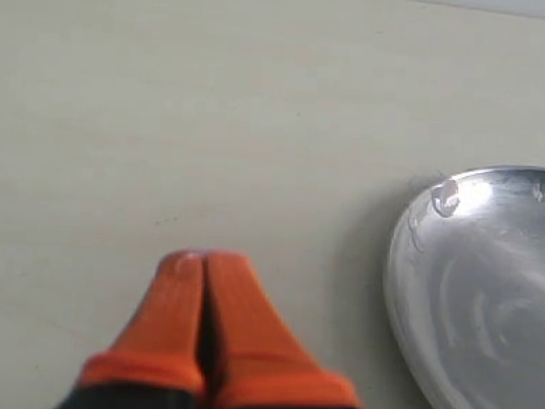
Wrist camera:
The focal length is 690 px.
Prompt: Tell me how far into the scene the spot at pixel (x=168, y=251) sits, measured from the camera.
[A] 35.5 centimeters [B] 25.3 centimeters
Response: A

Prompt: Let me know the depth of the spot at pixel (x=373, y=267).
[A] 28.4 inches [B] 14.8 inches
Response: B

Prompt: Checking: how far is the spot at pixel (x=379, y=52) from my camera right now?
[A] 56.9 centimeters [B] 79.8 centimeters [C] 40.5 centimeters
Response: A

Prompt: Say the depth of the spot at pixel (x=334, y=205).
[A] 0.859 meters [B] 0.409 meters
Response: B

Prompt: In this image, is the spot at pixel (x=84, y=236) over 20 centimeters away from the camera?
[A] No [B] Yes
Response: B

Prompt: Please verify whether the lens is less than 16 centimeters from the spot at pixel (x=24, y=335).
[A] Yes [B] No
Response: B

